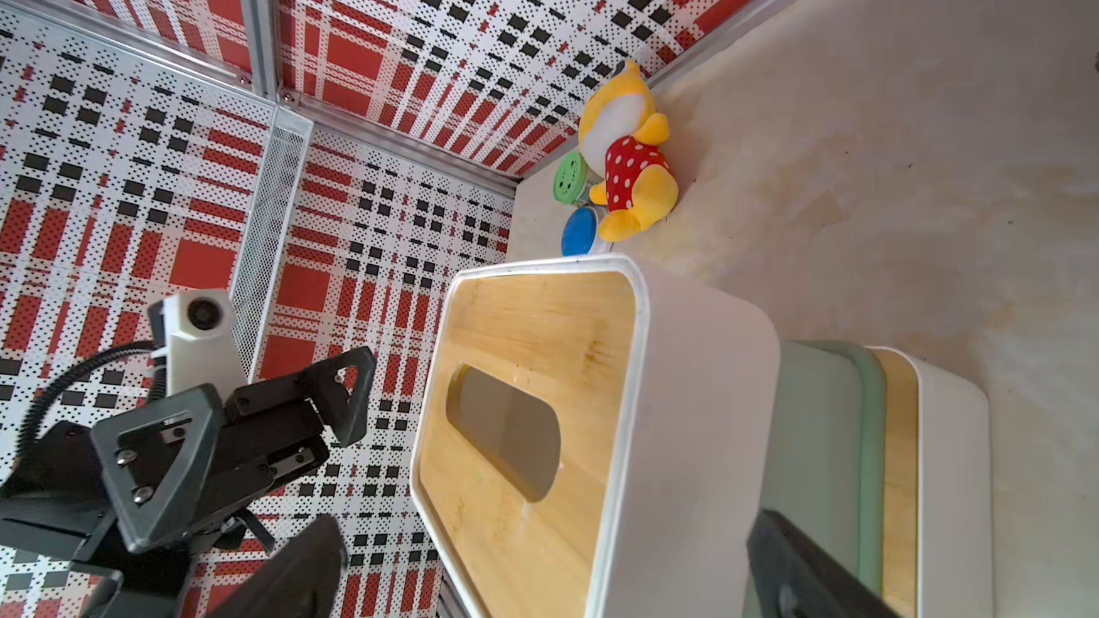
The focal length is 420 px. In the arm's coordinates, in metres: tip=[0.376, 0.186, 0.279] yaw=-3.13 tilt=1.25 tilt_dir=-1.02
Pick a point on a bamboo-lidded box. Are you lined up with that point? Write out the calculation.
Bamboo-lidded box: at (589, 460)
Going straight down, the gripper lands at: (609, 547)
Offset right in the picture ≈ -0.005 m
Offset up in the picture ≈ 0.020 m
Picture right, in the arm's axes = (cos(yaw), sin(yaw)) = (cos(-3.13), sin(-3.13)) = (-1.000, -0.012)
Picture up, in the arm's axes = (-sin(yaw), cos(yaw)) = (0.012, -1.000)
Move = offset right · picture right + offset up · picture up = -0.005 · (-1.000, -0.012) + 0.020 · (0.012, -1.000) = (0.005, -0.020) m
Target = tip + move = (0.376, 0.186) + (0.005, -0.020) = (0.381, 0.166) m
Distance to move = √(0.005² + (-0.020)²) = 0.021 m
Lined up (within 0.02 m)? 0.021 ≥ 0.02, so no
